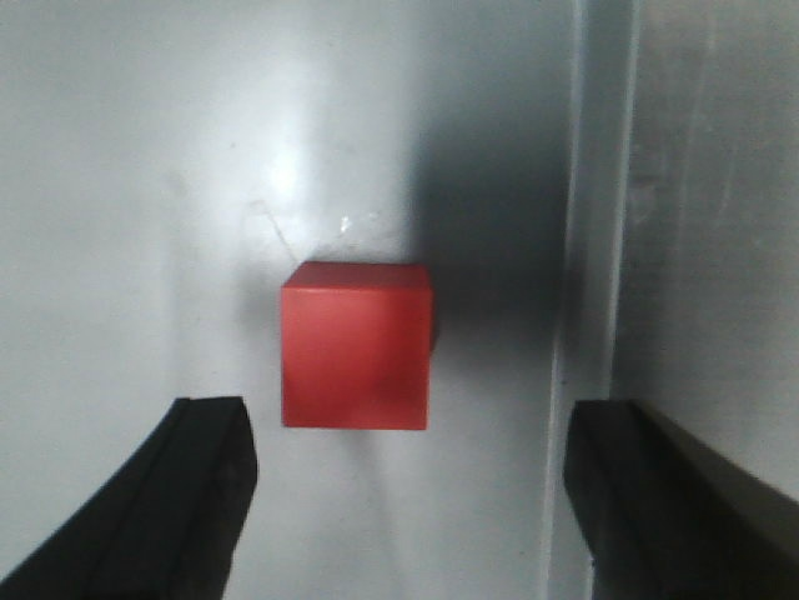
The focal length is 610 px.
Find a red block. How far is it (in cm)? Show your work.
Pixel: (356, 324)
Edge pixels: (282, 344), (430, 347)
Span in pixels = √((430 - 282)² + (347 - 344)²) = 148 px
Physical span ≈ 3.5 cm
Distance from the camera = focal length · physical span / span in pixels = 610 · 3.5 / 148 = 14.4 cm
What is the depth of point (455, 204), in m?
0.174
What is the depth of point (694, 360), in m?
0.188
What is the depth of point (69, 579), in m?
0.071
